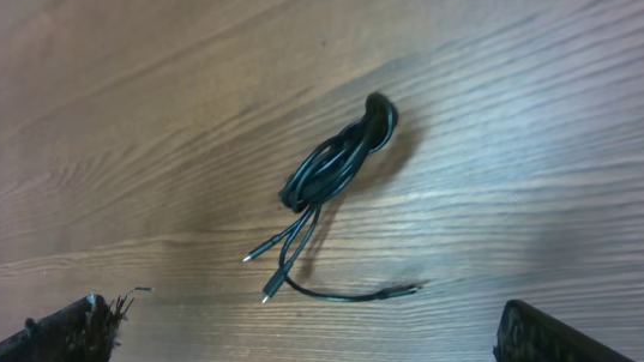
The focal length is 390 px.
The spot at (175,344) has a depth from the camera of 447 mm.
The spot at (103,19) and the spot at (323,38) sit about 339 mm from each other.
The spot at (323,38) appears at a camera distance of 373 mm.
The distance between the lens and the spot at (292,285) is 380 mm.
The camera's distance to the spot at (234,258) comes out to 412 mm.
